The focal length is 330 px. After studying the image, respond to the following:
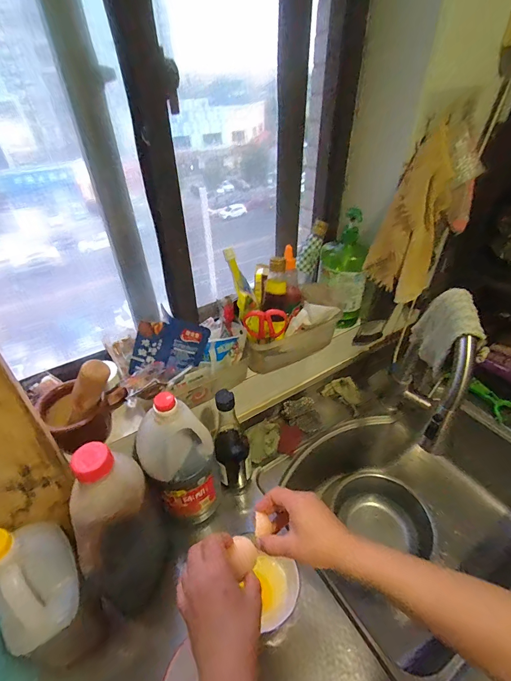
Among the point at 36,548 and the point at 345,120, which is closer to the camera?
the point at 36,548

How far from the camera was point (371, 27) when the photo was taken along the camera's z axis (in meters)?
0.591

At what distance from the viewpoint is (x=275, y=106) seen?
0.644 metres

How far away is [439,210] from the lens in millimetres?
642

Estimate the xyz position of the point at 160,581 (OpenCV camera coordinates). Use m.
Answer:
(-0.156, 0.395, 0.543)

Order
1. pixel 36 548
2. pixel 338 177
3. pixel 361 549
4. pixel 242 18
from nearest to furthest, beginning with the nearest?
pixel 361 549, pixel 36 548, pixel 242 18, pixel 338 177

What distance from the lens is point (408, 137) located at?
0.605 metres

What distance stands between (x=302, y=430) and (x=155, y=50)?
0.712 m

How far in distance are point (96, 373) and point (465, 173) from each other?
0.748m

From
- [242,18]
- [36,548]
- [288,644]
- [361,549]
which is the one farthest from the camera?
[242,18]

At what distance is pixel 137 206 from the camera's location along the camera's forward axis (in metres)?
0.569

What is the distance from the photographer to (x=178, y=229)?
1.953 feet

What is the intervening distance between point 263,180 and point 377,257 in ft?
0.985

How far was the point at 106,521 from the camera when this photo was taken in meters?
0.421

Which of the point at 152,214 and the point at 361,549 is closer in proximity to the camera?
the point at 361,549

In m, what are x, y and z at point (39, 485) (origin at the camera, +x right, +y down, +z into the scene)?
(-0.311, 0.210, 0.478)

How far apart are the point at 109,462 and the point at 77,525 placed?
8.2 centimetres

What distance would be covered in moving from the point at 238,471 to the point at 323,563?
11.60 inches

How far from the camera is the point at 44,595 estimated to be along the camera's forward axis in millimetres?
412

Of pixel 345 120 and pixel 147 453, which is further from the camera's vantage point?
pixel 345 120

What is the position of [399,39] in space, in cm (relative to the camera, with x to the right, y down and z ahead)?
(24.5, -51.2, 56.3)

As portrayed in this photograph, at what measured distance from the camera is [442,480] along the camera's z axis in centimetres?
87.1
